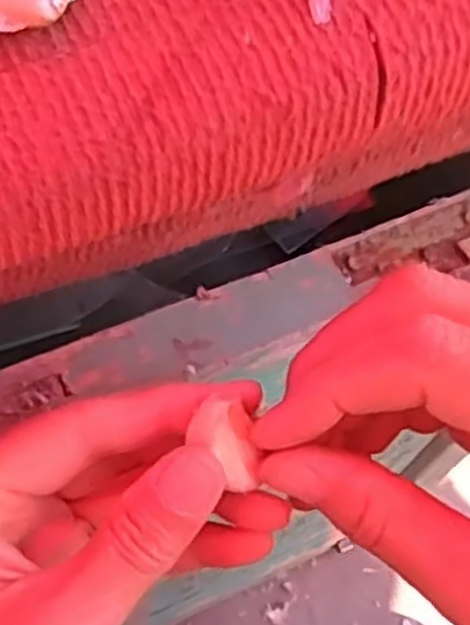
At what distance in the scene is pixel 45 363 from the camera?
0.874 feet

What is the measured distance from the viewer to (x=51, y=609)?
0.183 meters

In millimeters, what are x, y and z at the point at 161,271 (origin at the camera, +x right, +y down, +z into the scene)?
(-60, -31, 650)

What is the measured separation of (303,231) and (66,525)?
448 mm

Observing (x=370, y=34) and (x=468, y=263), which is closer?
(x=370, y=34)

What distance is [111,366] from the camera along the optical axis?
268 mm

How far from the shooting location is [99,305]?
24.23 inches

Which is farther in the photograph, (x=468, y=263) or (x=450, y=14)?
(x=468, y=263)

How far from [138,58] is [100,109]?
0.053 feet

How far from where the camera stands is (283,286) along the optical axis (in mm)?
293

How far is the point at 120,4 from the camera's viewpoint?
19.3 cm

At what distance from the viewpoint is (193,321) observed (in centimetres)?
28.2

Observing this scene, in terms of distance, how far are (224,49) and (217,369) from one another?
112 mm

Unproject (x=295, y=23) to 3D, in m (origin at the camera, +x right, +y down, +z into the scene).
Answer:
(0.013, -0.065, 0.197)

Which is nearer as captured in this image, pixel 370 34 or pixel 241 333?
pixel 370 34

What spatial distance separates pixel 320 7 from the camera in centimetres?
20.0

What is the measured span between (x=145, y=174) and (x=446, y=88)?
0.081m

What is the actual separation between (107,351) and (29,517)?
7.4 cm

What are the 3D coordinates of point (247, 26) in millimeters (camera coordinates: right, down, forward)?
(2, -64, 194)

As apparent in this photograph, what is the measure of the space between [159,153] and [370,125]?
5.7 centimetres

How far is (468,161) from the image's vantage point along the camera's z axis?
61.1 centimetres
